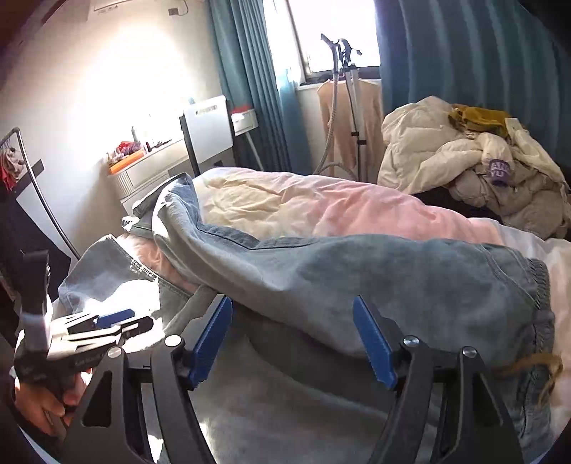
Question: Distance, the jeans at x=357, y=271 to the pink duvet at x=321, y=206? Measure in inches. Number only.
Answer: 7.3

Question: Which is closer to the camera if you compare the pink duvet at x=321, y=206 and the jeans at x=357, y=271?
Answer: jeans

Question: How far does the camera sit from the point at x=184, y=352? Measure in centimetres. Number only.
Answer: 6.9

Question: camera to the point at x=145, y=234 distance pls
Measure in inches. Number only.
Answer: 16.8

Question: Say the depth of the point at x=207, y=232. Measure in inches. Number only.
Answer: 14.5

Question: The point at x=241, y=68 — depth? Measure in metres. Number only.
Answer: 1.325

